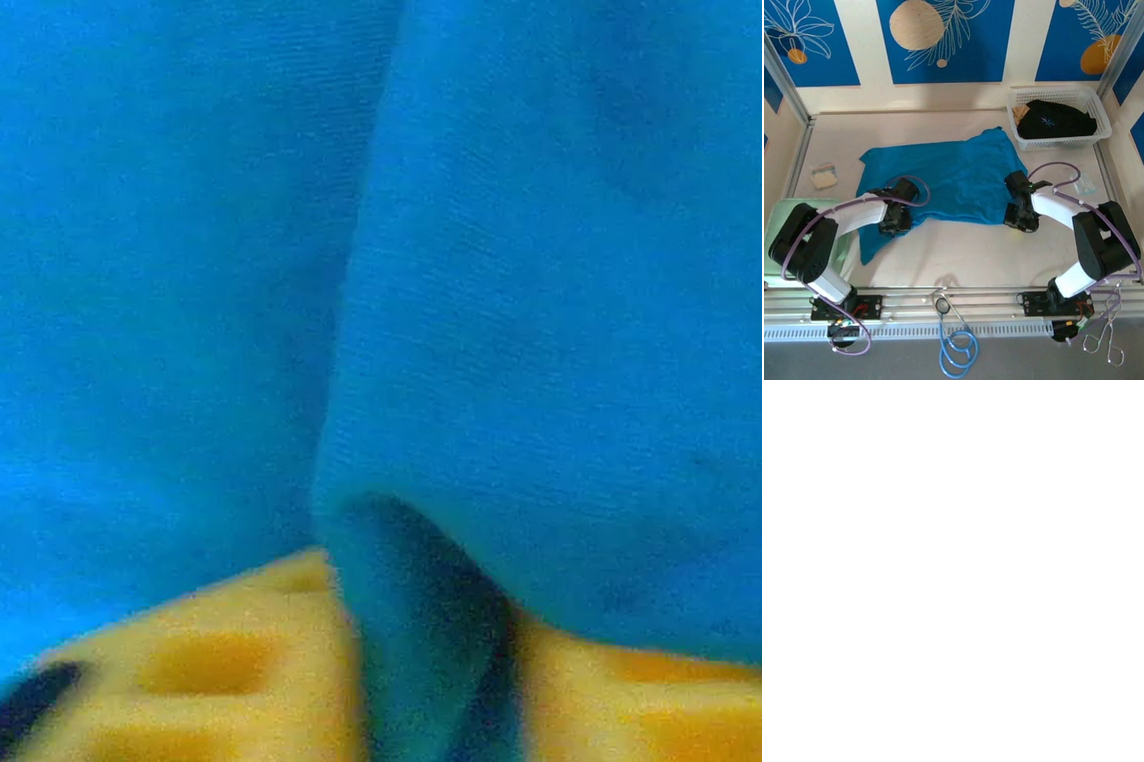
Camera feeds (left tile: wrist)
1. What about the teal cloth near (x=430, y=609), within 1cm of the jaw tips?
No
